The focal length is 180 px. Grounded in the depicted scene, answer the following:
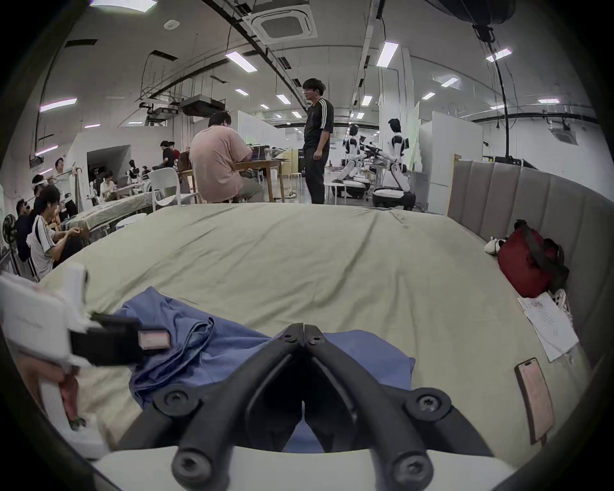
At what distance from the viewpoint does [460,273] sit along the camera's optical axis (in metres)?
0.361

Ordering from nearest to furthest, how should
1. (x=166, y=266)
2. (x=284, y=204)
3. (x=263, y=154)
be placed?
(x=166, y=266) < (x=284, y=204) < (x=263, y=154)

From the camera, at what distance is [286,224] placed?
0.672m

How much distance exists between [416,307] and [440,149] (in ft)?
10.152

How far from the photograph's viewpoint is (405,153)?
2672 mm

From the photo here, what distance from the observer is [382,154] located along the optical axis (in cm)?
236.0

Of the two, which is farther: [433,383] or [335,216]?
[335,216]

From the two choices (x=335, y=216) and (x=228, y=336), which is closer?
(x=228, y=336)

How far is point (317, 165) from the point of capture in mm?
1867

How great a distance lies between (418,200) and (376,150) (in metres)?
1.339

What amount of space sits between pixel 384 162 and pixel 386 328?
10.461 feet

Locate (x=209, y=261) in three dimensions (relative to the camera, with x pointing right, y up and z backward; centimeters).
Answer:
(-24.6, -4.0, -41.9)

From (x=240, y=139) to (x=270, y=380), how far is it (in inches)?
67.64

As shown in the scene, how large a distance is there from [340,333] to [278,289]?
149mm

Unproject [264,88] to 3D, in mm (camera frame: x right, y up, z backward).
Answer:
(-1696, 6287, -5376)

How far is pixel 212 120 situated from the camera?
1.271m

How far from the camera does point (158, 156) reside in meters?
4.938

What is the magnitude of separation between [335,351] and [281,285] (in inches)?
10.96

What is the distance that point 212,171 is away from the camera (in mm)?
1323

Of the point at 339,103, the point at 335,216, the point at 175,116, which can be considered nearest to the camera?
the point at 335,216

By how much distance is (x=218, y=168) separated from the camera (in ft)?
4.362

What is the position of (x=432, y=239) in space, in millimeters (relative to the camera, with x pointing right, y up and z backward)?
(449, 23, -553)
